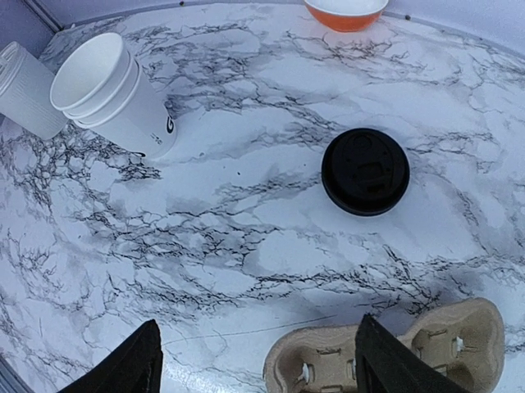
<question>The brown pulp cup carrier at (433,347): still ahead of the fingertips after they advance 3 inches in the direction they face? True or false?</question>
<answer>False</answer>
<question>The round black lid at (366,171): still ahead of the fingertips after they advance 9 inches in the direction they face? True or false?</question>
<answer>False</answer>
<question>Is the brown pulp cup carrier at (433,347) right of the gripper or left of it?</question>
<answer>Right</answer>
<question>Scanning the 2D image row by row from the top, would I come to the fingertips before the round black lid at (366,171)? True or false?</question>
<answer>False</answer>
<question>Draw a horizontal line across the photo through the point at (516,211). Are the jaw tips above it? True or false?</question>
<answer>False</answer>
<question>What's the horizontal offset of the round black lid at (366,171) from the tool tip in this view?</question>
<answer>Right: 0.103 meters</answer>
